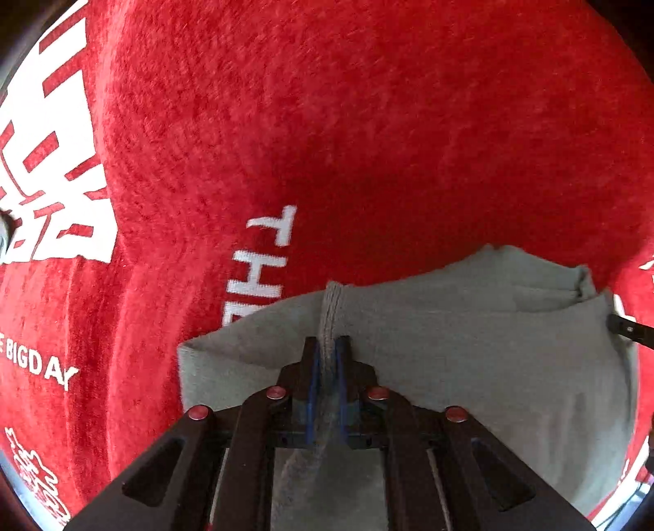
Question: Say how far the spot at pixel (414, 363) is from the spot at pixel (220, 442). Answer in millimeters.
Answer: It's about 99 millimeters.

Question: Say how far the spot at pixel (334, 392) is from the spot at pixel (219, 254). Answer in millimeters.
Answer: It's about 120 millimeters.

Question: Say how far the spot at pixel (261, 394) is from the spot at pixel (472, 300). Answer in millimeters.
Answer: It's about 131 millimeters.

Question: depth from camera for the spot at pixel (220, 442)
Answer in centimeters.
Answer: 6.1 centimeters.

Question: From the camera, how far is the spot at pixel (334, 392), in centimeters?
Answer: Somewhere near 11.1 centimeters.

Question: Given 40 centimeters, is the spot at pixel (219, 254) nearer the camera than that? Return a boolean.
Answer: true

